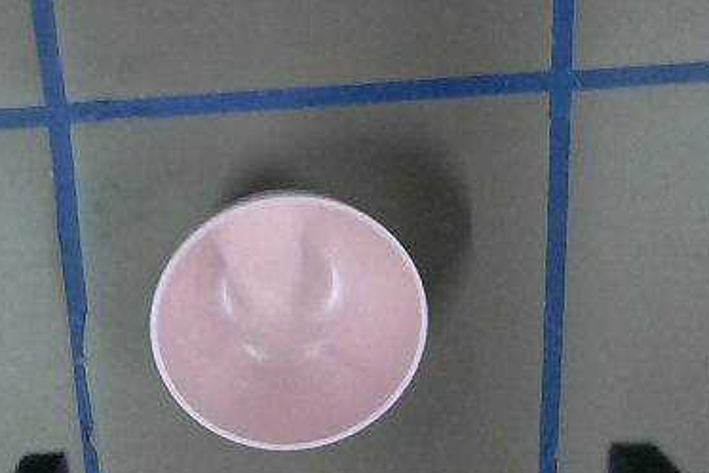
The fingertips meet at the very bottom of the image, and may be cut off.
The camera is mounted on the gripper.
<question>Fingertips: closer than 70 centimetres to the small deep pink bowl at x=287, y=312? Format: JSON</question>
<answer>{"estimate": true}</answer>
